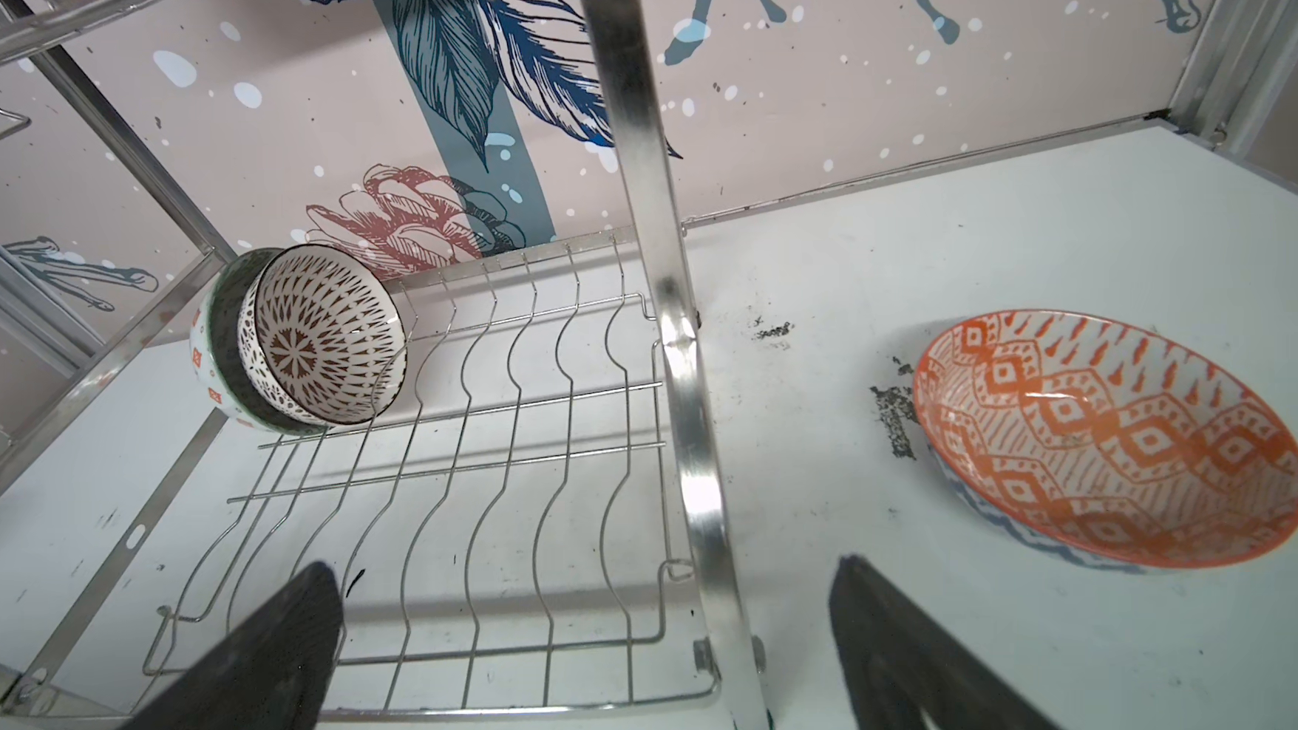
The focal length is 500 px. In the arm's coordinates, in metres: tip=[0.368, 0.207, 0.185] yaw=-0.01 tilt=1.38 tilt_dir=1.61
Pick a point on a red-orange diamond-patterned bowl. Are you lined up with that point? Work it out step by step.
Red-orange diamond-patterned bowl: pixel (1107, 448)
Where the gripper would land, going straight down: below the picture
Offset right in the picture ~ 0.217 m
Offset up in the picture ~ 0.097 m
Picture right, in the arm's axes = (cos(yaw), sin(yaw)) = (cos(-0.01), sin(-0.01)) = (1.000, -0.010)
Picture up, in the arm's axes = (-sin(yaw), cos(yaw)) = (0.010, 1.000)
Move = offset right * picture right + offset up * picture up = 0.217 * (1.000, -0.010) + 0.097 * (0.010, 1.000) = (0.218, 0.095) m
New position = tip + move = (0.368, 0.207) + (0.218, 0.095) = (0.586, 0.302) m
Length of the move = sqrt(0.218**2 + 0.095**2) = 0.238 m
Lined up (within 0.02 m)? 0.238 >= 0.02, so no
